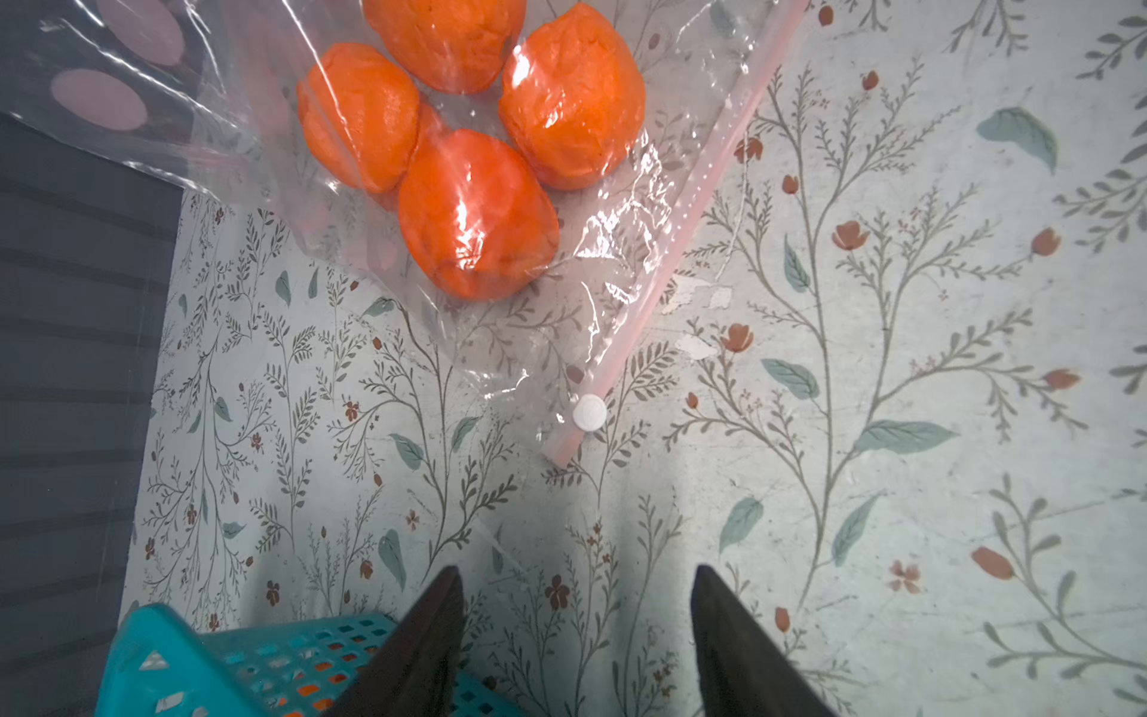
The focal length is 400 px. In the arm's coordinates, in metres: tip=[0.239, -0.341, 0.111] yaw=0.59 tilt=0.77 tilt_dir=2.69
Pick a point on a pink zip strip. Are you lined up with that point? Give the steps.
Pink zip strip: at (683, 205)
Going straight down, the gripper lands at: (668, 512)
Gap right in the image: about 0.014 m
Gap up in the image: about 0.134 m
Image right, in the arm's axes = (cos(yaw), sin(yaw)) = (cos(0.59), sin(0.59)) = (0.831, 0.556)
Image up, in the arm's axes = (-sin(yaw), cos(yaw)) = (-0.556, 0.831)
Move = gap right * image right + gap up * image up = 0.014 * (0.831, 0.556) + 0.134 * (-0.556, 0.831) = (-0.063, 0.119) m
New position = tip + move = (0.239, -0.341) + (-0.063, 0.119) = (0.176, -0.222) m
Length of the move = sqrt((-0.063)^2 + 0.119^2) = 0.135 m
Lined up (within 0.02 m)? 0.135 >= 0.02, so no
